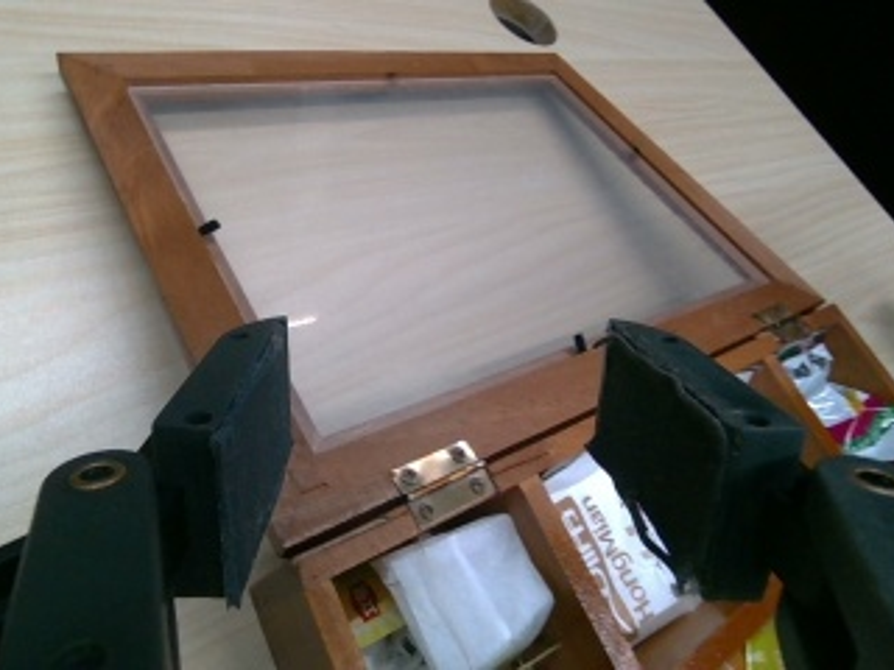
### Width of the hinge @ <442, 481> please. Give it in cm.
1.6 centimeters.

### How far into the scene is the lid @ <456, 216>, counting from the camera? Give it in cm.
27.2 centimeters.

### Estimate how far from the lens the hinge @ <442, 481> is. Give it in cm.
15.0 centimeters.

